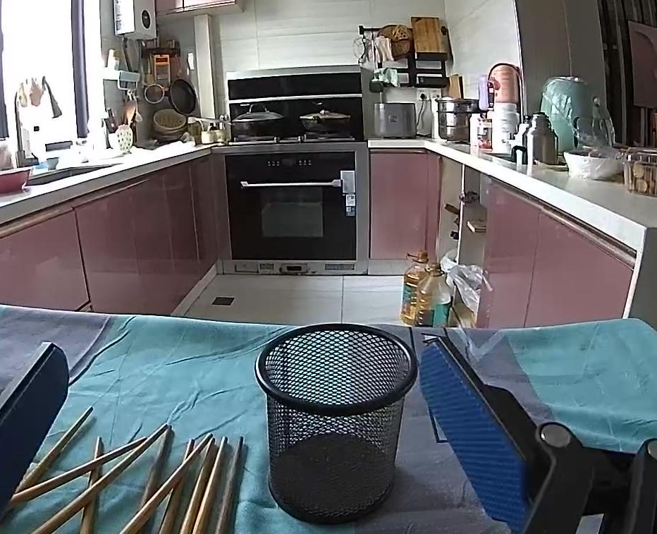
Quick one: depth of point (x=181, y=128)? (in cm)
The depth is 268.3 centimeters.
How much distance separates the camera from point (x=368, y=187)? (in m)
Roughly 2.425 meters from the viewpoint.
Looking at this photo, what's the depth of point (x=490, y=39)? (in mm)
It's 1841 millimeters away.
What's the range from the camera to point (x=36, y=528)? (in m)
I'd say 0.186 meters.
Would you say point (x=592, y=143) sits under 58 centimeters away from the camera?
no
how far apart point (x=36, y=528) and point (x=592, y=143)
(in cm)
About 178.7 centimeters, straight-line.
